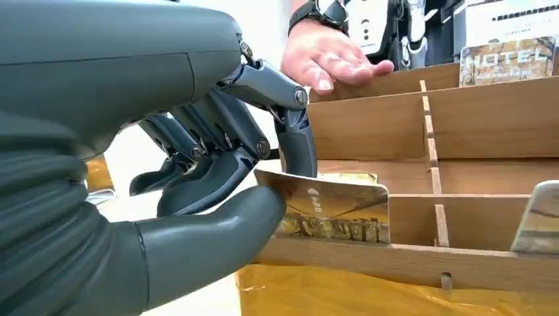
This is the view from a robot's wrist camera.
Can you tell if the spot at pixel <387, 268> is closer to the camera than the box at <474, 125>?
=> yep
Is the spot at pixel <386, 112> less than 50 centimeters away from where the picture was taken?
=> yep
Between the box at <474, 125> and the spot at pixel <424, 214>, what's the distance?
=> 0.104 meters
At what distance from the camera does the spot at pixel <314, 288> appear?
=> 0.135 meters
